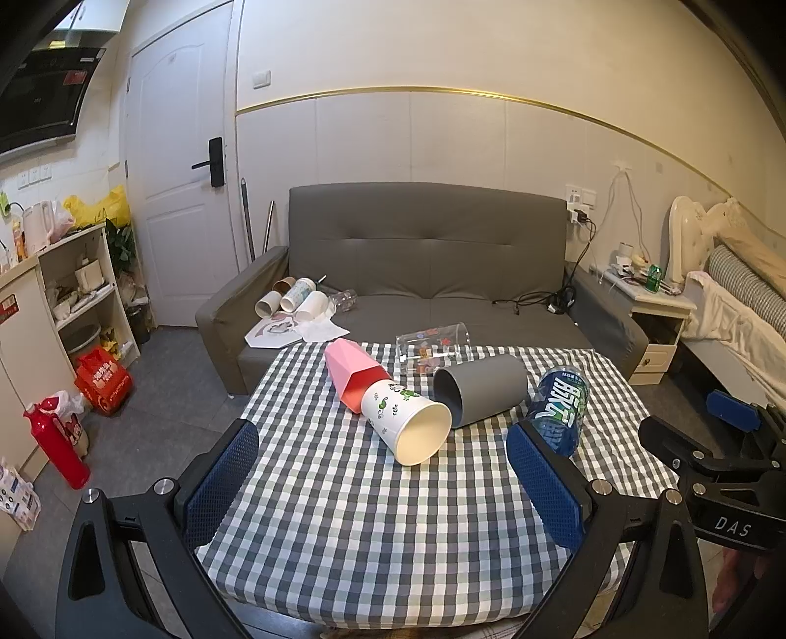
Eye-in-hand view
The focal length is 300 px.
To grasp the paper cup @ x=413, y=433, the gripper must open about 2.4 inches.
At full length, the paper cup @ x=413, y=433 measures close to 3.8 inches.
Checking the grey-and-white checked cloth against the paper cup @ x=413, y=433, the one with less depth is the grey-and-white checked cloth.
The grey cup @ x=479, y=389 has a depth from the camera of 12.1 inches.
